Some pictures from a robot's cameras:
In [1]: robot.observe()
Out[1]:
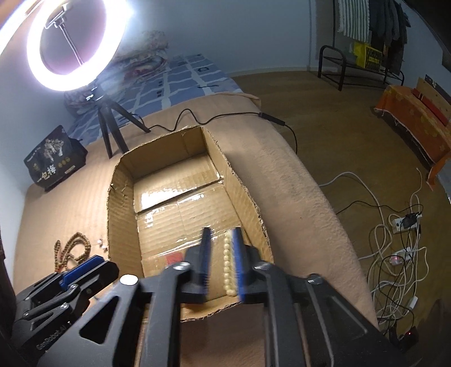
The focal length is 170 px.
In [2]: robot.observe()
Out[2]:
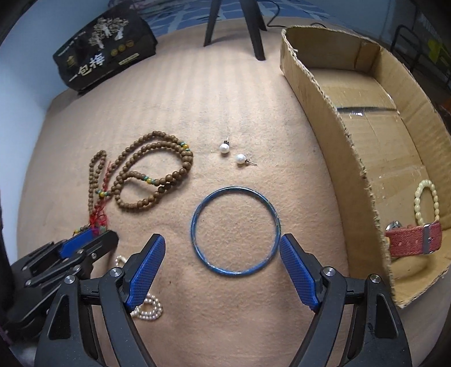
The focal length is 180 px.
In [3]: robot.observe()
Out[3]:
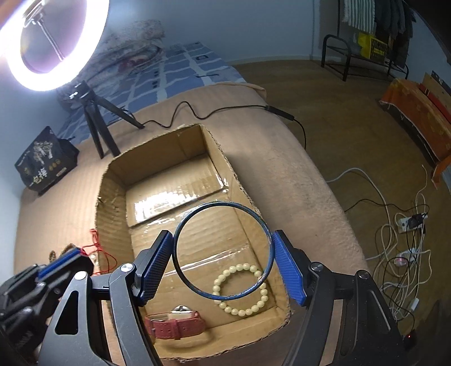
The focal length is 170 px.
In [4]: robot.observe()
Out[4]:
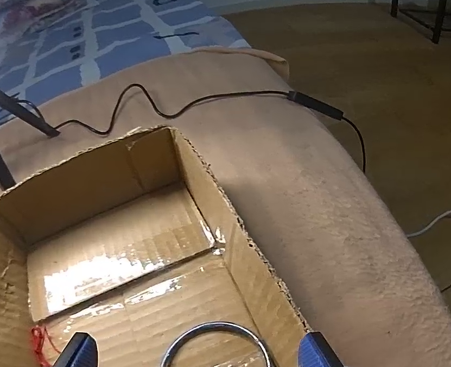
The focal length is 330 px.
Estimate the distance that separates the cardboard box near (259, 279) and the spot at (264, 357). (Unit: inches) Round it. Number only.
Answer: 2
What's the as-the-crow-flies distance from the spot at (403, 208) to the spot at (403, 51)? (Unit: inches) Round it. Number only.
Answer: 34
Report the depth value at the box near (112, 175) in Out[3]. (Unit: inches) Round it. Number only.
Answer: 9
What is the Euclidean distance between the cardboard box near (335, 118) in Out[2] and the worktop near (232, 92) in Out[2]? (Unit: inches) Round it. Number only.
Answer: 5
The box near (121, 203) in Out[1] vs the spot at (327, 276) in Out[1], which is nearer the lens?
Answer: spot at (327, 276) in Out[1]
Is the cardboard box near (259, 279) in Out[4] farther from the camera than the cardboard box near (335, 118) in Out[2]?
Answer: yes
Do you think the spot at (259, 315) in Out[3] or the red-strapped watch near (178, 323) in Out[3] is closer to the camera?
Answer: red-strapped watch near (178, 323) in Out[3]
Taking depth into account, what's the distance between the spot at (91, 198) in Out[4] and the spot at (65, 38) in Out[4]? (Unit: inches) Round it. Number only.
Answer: 25
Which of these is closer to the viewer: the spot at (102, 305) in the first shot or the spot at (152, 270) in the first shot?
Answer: spot at (102, 305) in the first shot
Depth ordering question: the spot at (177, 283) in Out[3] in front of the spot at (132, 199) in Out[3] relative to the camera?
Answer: yes
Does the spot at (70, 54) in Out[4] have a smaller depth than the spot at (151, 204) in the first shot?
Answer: no
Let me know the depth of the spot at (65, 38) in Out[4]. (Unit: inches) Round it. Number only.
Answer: 28
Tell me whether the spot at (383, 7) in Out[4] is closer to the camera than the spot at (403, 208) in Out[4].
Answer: no
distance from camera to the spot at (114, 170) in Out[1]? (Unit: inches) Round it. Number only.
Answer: 10
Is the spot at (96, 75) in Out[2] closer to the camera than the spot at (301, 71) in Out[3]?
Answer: yes
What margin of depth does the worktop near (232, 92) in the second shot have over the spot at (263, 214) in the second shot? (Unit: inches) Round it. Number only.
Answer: 2
